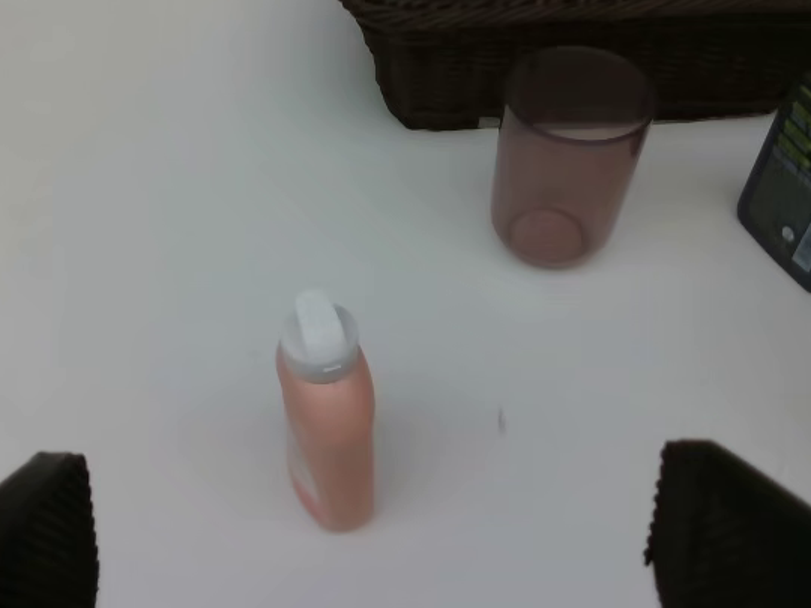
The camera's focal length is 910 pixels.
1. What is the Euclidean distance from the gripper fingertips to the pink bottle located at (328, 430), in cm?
The distance from the fingertips to the pink bottle located at (328, 430) is 20.0 cm.
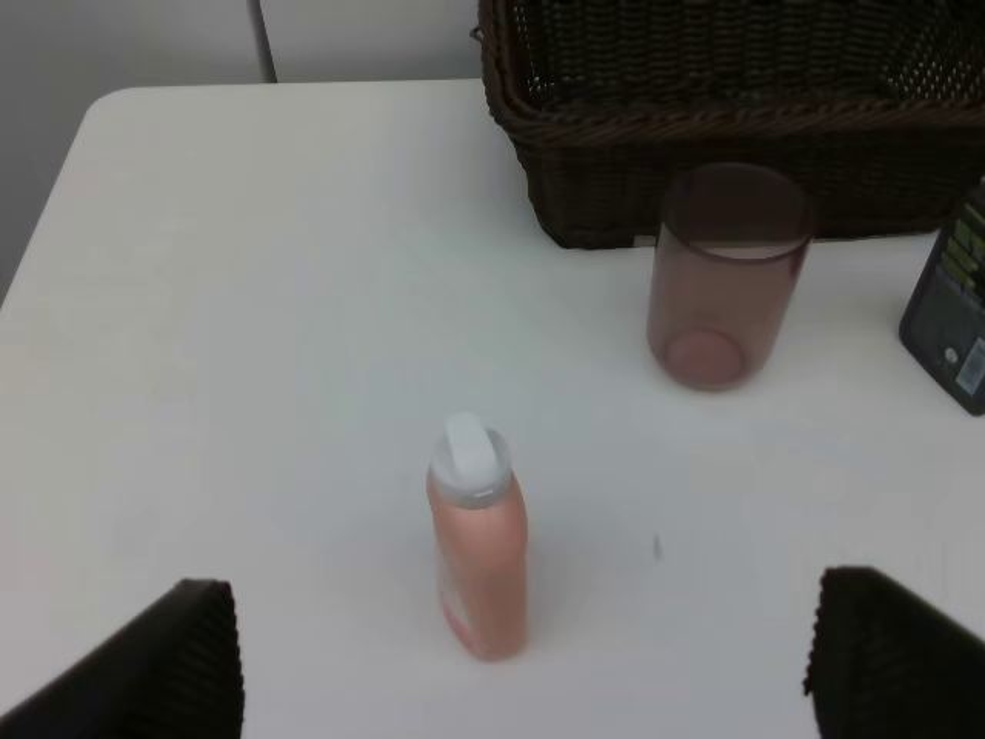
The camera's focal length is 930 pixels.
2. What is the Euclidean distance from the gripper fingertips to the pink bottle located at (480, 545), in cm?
The distance from the fingertips to the pink bottle located at (480, 545) is 19.7 cm.
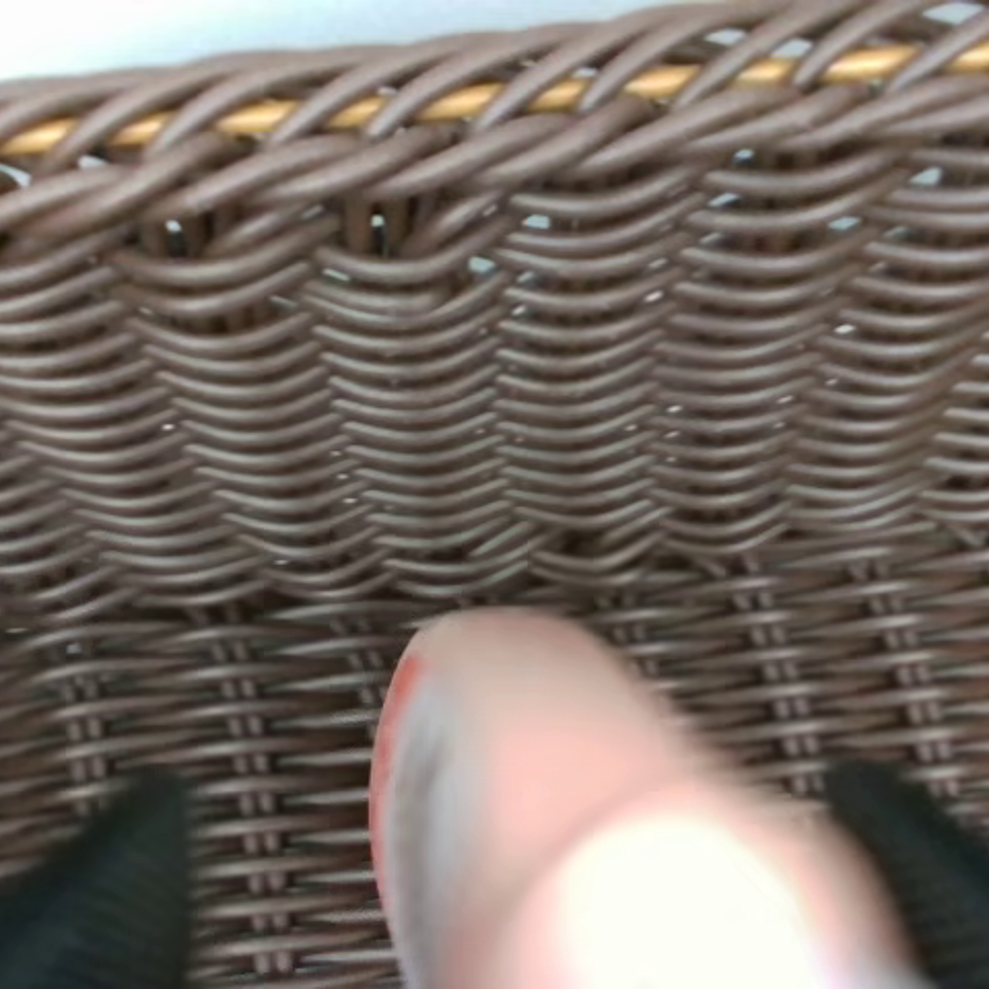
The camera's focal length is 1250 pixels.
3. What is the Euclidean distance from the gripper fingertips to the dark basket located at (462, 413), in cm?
The distance from the fingertips to the dark basket located at (462, 413) is 5.6 cm.
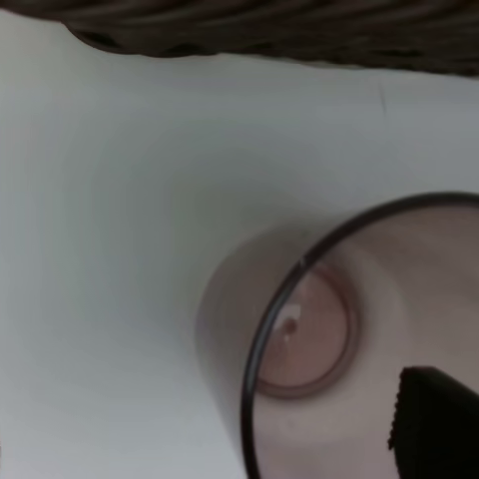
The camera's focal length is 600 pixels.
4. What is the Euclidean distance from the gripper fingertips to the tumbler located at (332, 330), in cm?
The distance from the fingertips to the tumbler located at (332, 330) is 8.7 cm.
